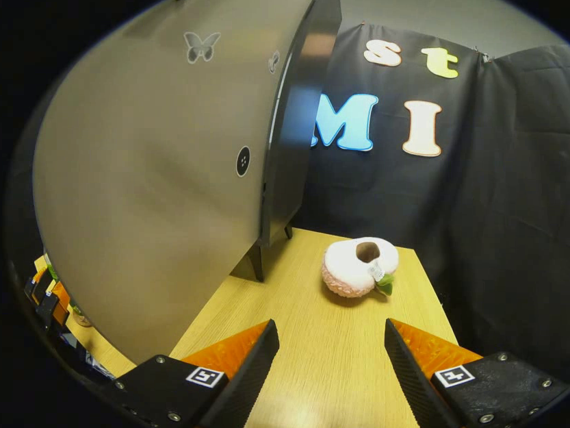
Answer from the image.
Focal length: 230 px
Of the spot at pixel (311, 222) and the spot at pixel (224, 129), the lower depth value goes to the spot at pixel (224, 129).
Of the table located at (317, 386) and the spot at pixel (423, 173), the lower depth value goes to the table located at (317, 386).
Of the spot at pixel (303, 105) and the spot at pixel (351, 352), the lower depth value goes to the spot at pixel (351, 352).
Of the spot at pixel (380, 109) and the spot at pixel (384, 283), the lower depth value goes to the spot at pixel (384, 283).
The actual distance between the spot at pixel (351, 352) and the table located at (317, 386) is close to 4 in.
